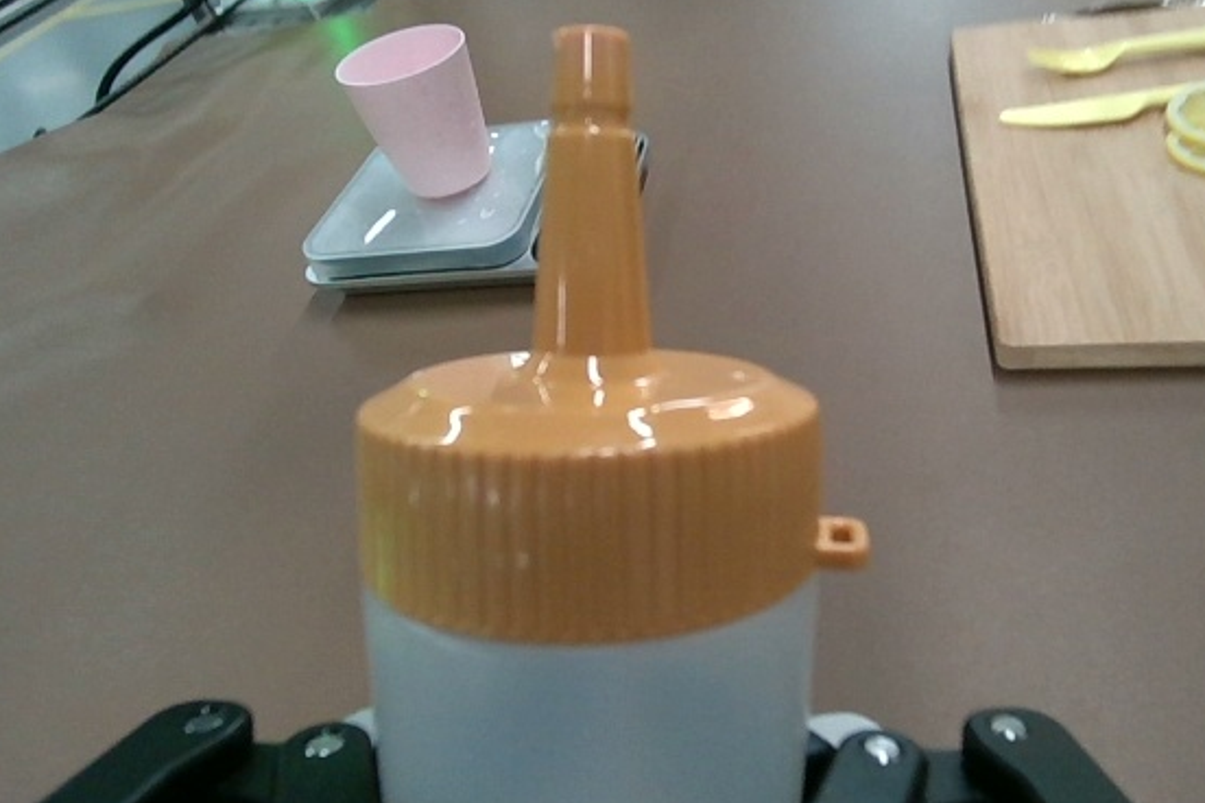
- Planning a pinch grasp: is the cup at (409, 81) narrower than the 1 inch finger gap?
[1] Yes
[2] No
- 2
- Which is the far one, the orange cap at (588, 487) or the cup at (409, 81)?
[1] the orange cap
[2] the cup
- 2
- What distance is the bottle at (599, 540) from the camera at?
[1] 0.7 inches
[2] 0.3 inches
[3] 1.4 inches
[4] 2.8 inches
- 4
